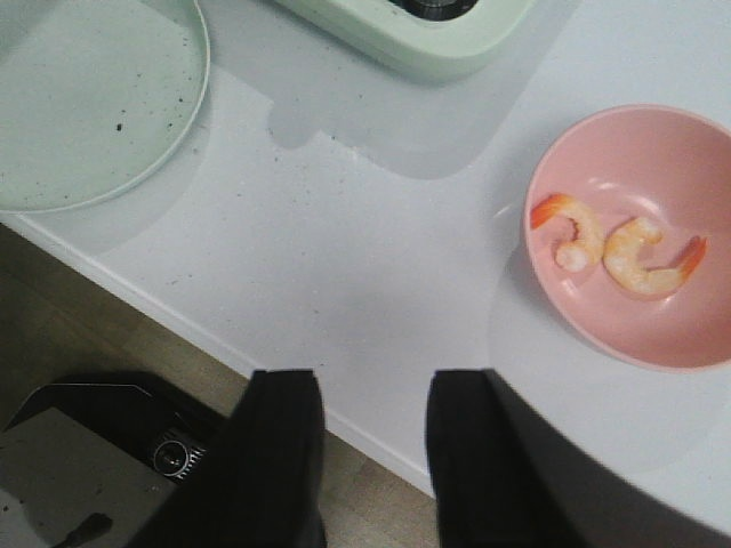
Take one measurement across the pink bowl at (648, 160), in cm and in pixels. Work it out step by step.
True span ≈ 13.1 cm
Opposite edges: (627, 106), (627, 360)
Span in the image = 360 - 106 = 254 px
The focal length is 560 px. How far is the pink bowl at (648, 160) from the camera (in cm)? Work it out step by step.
Depth = focal length * true span / span in the image = 560 * 13.1 / 254 = 28.9 cm
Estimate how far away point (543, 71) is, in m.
0.363
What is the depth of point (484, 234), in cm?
33.1
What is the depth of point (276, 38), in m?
0.359
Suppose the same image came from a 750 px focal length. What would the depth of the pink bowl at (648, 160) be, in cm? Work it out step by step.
Depth = focal length * true span / span in the image = 750 * 13.1 / 254 = 38.7 cm
